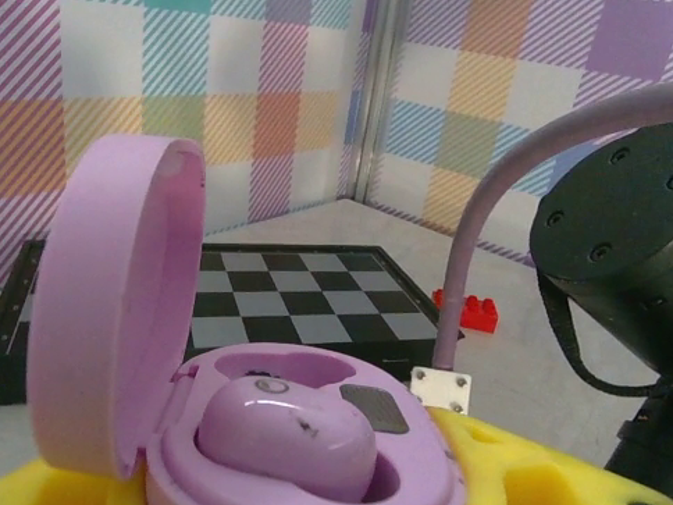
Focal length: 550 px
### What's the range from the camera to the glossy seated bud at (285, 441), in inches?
2.3 inches.

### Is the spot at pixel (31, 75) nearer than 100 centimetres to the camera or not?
Yes.

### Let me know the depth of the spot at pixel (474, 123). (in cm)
82.2 centimetres.

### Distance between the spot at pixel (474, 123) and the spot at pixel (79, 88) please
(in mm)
554 millimetres.

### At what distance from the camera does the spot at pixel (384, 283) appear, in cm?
52.5 centimetres.

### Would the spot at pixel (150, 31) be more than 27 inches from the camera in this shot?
No.

